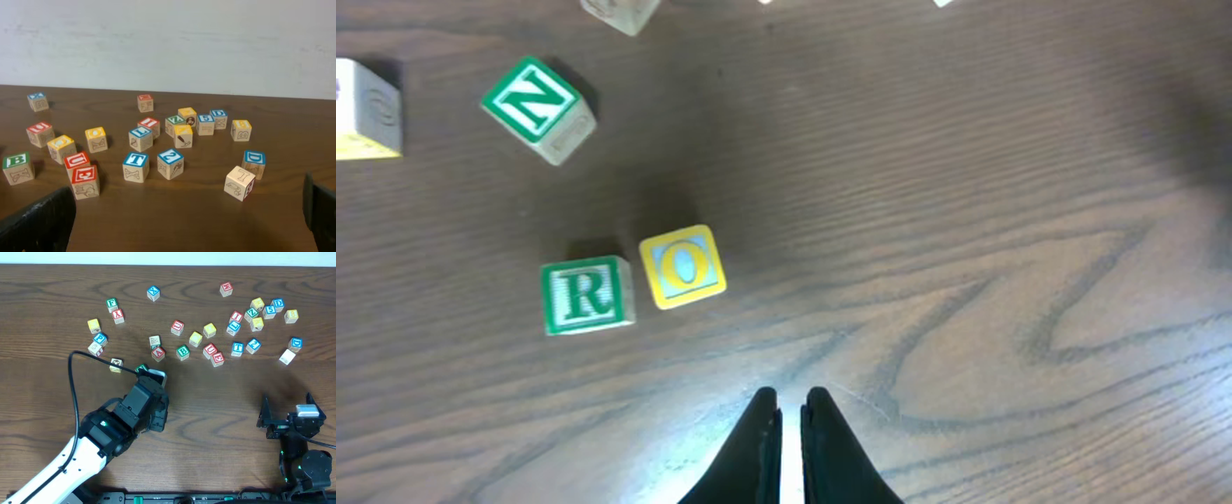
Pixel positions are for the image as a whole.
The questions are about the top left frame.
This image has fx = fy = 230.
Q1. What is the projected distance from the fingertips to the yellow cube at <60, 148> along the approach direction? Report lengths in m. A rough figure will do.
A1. Approximately 0.22 m.

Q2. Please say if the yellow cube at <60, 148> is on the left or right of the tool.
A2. Left.

